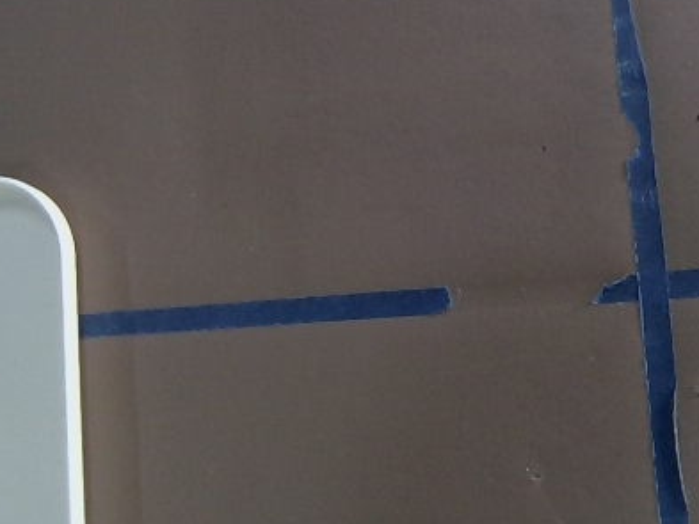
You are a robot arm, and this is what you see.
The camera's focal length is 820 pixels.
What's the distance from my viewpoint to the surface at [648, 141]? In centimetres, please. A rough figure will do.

28 centimetres

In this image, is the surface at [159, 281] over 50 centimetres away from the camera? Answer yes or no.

No

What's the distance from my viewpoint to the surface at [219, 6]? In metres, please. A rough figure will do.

0.33 metres

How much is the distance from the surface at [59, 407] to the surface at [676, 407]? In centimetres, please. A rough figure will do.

24 centimetres

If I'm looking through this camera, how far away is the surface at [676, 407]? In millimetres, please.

279 millimetres

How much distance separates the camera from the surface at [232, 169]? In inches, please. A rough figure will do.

13 inches

